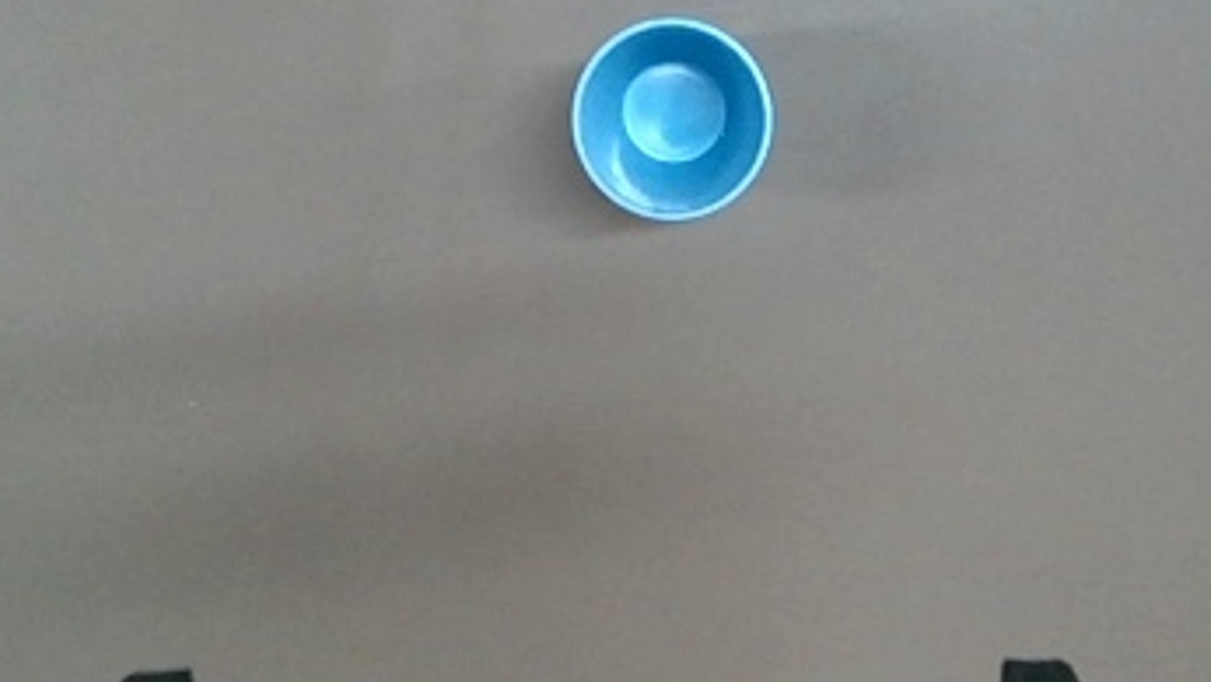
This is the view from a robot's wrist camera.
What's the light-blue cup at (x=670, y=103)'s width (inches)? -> approx. 3.3 in
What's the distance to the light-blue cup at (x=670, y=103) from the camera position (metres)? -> approx. 0.602 m
